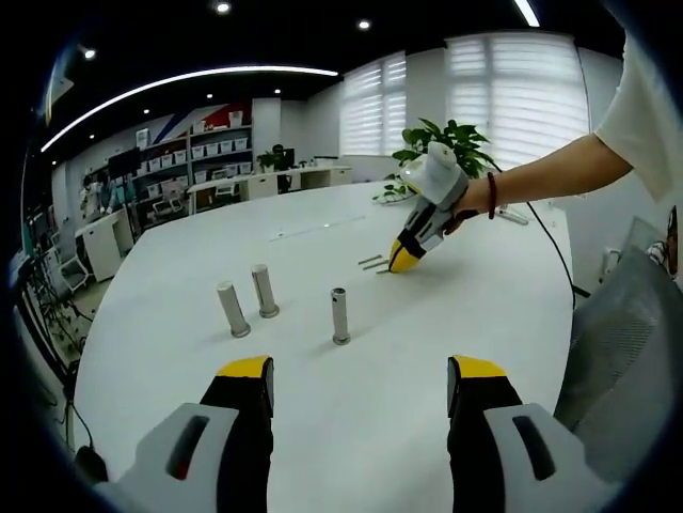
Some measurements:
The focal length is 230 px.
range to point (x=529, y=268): 37.0 centimeters
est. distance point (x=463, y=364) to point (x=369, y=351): 13.9 centimeters
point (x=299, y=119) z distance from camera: 479.3 centimeters
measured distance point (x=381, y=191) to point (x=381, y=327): 91.4 centimeters
